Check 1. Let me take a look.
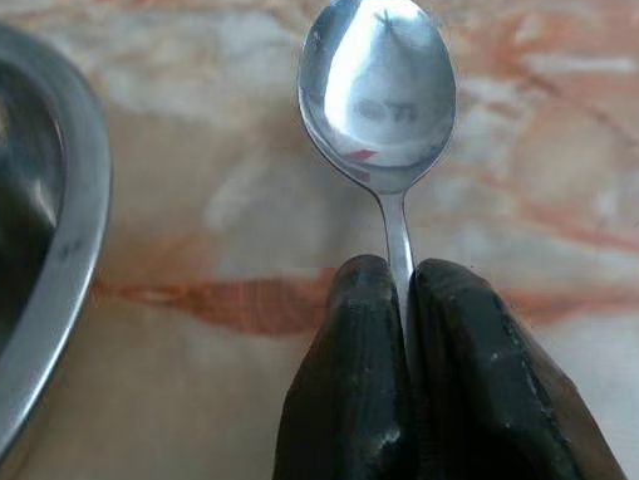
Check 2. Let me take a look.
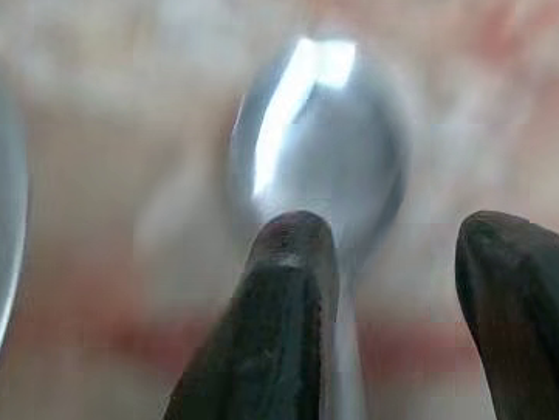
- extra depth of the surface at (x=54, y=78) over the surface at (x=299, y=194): 1.3 in
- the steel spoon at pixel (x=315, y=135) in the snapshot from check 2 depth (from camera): 5.9 in
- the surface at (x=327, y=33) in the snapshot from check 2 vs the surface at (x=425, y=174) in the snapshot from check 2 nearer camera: the surface at (x=425, y=174) in the snapshot from check 2
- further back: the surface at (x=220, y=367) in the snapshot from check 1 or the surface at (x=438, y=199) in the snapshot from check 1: the surface at (x=438, y=199) in the snapshot from check 1
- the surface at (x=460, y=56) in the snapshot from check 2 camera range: 6.6 in
